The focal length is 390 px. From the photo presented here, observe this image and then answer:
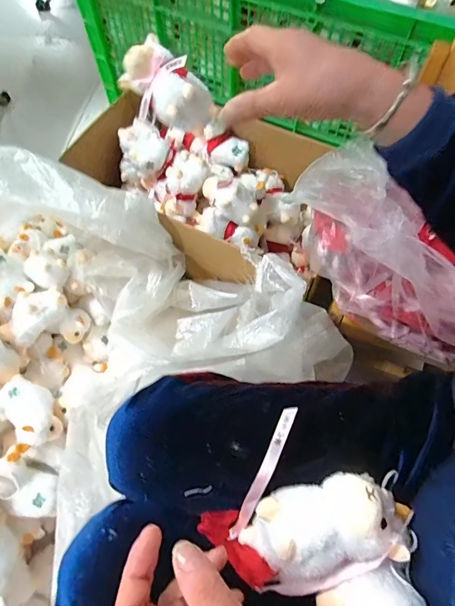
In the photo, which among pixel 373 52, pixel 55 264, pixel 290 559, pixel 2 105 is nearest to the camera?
pixel 290 559

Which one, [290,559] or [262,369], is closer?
[290,559]

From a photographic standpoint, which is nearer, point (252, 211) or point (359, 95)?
point (359, 95)

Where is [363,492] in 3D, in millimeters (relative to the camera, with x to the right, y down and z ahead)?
(102, 142, 295)

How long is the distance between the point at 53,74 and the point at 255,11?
0.86 metres

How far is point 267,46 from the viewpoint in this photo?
34.1 cm

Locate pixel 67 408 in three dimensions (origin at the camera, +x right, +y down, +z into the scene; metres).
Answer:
(-0.266, 0.176, 0.655)

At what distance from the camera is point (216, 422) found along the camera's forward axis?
0.35 meters

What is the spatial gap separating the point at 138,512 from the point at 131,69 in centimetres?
50.2

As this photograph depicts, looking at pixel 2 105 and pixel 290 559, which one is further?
pixel 2 105

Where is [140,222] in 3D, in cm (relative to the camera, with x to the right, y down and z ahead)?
(-14.1, -13.0, 63.7)

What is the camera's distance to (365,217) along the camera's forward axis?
55.2 cm

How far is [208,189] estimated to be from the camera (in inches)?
30.44

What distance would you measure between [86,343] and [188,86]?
47.5 cm

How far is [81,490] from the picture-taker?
1.550ft

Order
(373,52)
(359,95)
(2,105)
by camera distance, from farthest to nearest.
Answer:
(2,105) > (373,52) > (359,95)

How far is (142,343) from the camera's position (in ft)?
1.94

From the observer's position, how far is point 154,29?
29.16 inches

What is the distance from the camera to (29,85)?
3.897 ft

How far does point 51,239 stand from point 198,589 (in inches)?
28.53

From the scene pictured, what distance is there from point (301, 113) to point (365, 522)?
32.7 cm

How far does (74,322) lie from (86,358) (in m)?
0.09

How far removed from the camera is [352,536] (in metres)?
0.29
